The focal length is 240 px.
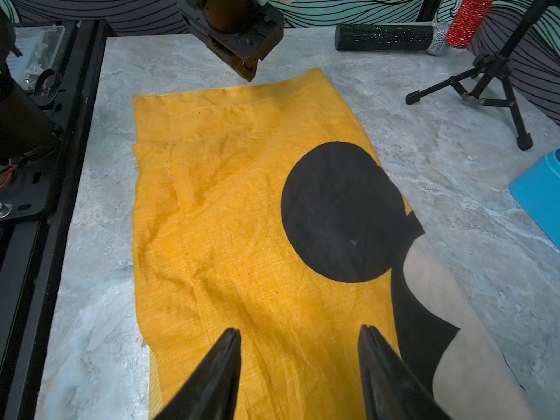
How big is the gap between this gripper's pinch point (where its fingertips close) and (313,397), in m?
0.103

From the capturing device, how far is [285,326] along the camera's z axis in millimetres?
192

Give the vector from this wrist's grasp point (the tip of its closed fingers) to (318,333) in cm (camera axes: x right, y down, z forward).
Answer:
(2.5, 4.2, 9.3)

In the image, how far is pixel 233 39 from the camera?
0.813ft

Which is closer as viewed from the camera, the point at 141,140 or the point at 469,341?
the point at 469,341

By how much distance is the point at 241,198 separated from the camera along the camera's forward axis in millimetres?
254

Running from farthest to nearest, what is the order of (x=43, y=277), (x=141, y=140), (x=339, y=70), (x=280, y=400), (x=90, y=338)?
(x=339, y=70), (x=141, y=140), (x=43, y=277), (x=90, y=338), (x=280, y=400)

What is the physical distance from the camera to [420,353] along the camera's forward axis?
0.596 feet

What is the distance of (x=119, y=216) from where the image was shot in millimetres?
258

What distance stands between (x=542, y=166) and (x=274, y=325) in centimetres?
34.0

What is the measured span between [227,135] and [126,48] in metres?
0.261

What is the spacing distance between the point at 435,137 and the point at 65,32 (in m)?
0.621

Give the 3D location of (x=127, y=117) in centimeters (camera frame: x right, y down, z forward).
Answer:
(-20.2, -11.5, 32.5)

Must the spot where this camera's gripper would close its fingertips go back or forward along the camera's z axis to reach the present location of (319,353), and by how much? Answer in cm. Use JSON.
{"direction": "forward", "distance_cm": 8.5}

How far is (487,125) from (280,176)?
0.339m

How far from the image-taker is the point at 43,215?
0.810 feet

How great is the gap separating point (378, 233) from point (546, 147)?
33.4 cm

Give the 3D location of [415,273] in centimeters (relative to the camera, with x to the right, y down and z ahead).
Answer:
(13.1, 5.7, 21.8)

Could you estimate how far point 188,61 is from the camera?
1.269 feet

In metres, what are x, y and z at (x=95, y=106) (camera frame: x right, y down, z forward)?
(-0.248, -0.130, 0.332)

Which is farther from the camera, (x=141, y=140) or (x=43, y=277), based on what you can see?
(x=141, y=140)

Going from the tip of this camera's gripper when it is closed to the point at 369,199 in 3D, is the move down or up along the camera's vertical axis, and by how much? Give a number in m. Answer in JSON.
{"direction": "up", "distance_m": 0.060}

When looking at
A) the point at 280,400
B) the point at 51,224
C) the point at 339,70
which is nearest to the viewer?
the point at 280,400

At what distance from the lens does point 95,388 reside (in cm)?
18.2

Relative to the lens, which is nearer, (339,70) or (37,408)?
(37,408)

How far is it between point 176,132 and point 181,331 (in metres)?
0.220

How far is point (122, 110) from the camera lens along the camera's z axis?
13.03 inches
